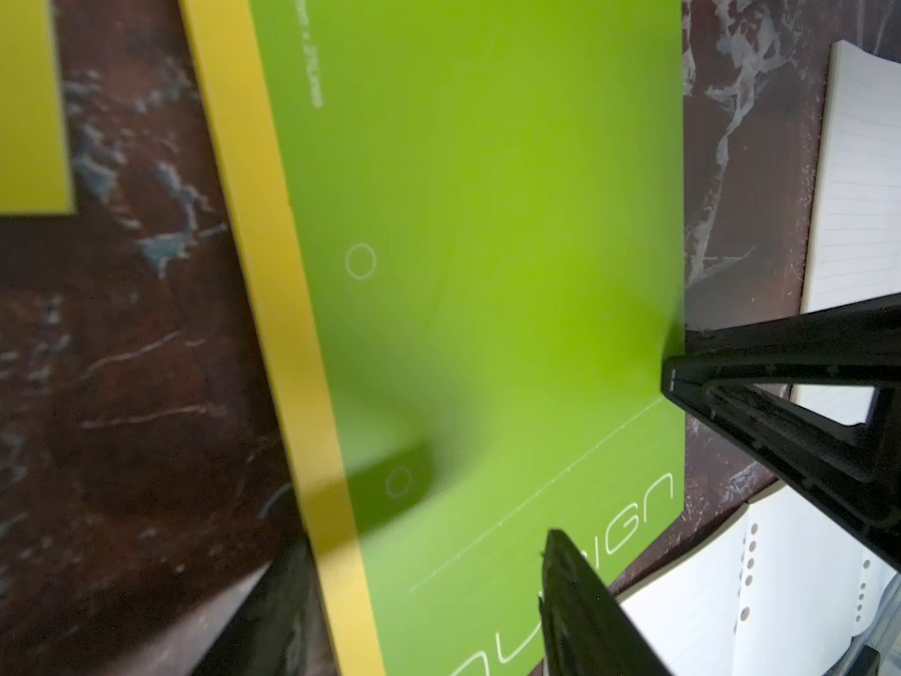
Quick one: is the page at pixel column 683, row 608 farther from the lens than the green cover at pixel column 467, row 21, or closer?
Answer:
Farther
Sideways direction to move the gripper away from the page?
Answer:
Left
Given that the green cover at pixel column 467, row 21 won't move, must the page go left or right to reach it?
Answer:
Left
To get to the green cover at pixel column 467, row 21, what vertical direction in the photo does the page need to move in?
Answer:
Up
